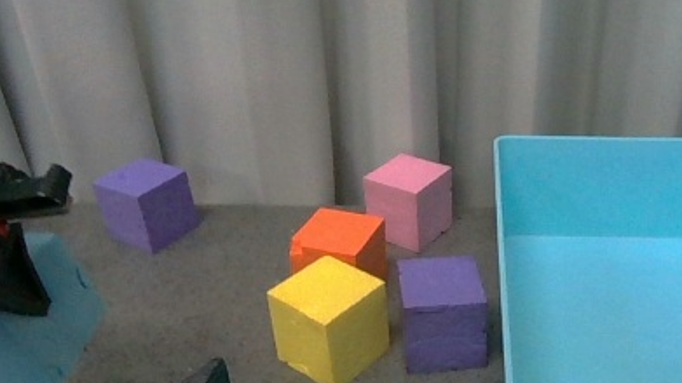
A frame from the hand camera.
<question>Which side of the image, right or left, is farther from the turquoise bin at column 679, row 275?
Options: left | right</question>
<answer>left</answer>
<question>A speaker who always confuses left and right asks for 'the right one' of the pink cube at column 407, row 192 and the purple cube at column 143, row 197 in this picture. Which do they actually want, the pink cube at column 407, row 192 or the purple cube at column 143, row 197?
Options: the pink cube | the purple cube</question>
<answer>the purple cube</answer>
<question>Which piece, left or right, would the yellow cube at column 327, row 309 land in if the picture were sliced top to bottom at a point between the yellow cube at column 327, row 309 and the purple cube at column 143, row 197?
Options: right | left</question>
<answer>right</answer>
